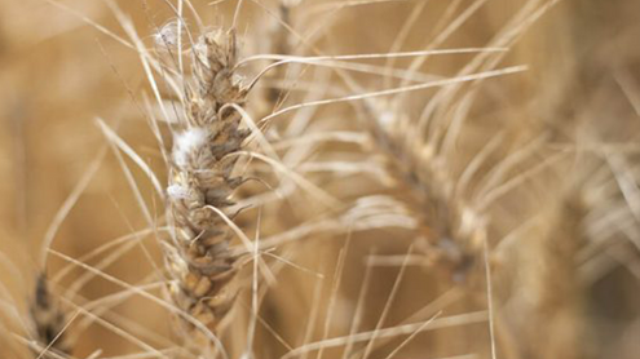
1. Which of the spot at pixel [451, 229] or the spot at pixel [225, 278] is the shorter distance from the camera?
spot at pixel [225, 278]
2. How far does the camera sit from the tan colored husk near [206, 184]? (in mm) Leave out the unit.
455
3. What's the camera depth reading for the spot at pixel [193, 230]? (in mm) Leave out the unit.
465
4. dist the spot at pixel [396, 159] to the tan colored husk near [206, 184]? (in mm) Leave out the unit.
106
